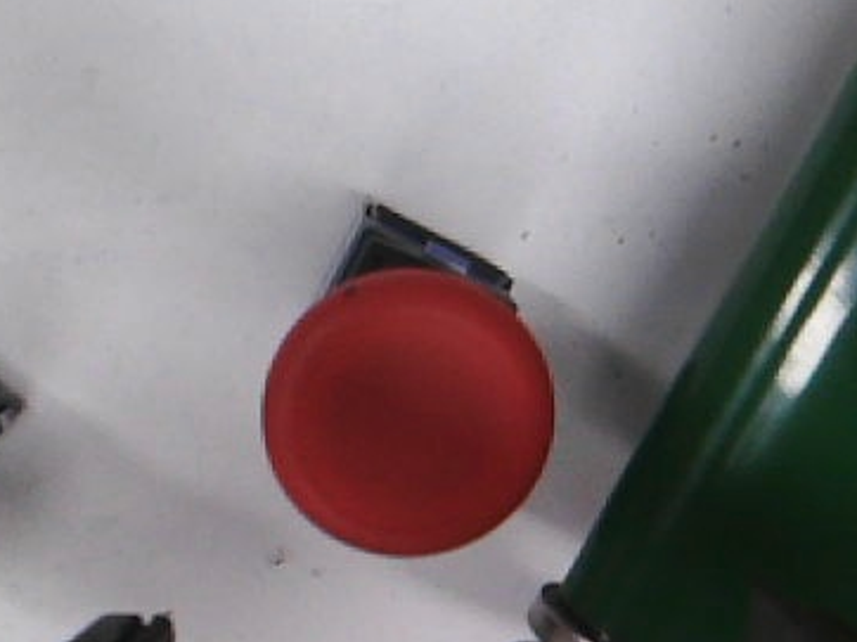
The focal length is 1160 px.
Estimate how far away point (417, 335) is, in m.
0.148
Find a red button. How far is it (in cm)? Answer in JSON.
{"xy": [408, 392], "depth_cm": 14.9}
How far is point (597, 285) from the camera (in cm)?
22.5
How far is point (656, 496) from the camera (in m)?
0.167
